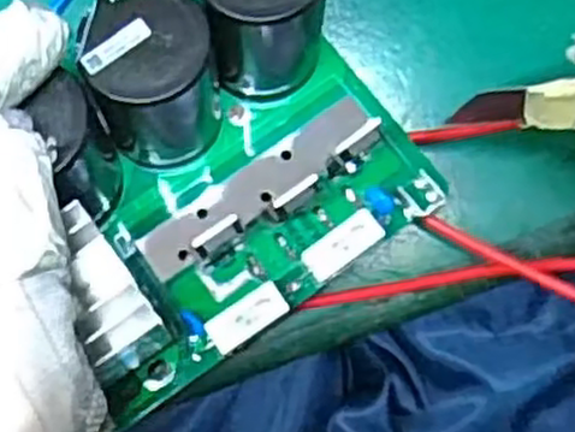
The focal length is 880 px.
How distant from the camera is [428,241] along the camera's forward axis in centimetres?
28.0

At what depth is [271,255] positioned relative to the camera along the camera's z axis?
25.1 centimetres

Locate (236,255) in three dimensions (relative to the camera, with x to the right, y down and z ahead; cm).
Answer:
(-1.5, 1.1, 25.1)

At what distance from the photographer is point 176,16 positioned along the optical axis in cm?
21.2

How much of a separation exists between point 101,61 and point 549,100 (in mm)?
116

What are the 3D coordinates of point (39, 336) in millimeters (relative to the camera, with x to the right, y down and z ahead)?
(-49, 24, 171)

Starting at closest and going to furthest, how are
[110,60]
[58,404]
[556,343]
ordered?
[58,404], [110,60], [556,343]

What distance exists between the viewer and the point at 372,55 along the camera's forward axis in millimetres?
282

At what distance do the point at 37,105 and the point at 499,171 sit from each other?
146 millimetres

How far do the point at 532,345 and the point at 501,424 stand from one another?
3.3cm

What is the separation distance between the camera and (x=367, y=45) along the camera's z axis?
28.2 cm

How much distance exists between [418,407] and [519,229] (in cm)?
12.7

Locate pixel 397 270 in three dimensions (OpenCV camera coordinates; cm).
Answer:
(3.3, 1.6, 28.0)

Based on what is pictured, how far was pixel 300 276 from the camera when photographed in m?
0.25

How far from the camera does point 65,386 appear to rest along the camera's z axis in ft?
0.56

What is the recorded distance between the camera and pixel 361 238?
245 mm

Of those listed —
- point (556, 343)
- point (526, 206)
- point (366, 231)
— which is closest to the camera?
point (366, 231)

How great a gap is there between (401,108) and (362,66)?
0.71 inches

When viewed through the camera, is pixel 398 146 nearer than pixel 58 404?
No

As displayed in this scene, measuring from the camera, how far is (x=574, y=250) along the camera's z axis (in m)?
0.30

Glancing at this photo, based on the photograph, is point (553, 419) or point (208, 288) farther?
point (553, 419)

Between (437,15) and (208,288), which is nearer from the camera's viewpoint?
(208,288)
